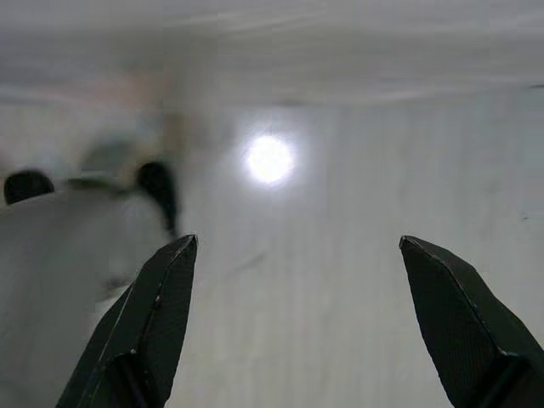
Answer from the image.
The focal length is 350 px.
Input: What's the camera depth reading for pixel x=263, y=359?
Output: 26 inches
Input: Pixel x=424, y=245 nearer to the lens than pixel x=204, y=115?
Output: Yes
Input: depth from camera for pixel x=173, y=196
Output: 24 inches
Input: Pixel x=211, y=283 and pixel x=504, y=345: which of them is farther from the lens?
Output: Pixel x=211, y=283
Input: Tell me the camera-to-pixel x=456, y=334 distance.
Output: 3 inches
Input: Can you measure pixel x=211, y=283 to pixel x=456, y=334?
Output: 23 inches
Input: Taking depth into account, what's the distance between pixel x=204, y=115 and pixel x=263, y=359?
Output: 19 inches
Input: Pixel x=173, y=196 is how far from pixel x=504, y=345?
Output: 23 inches
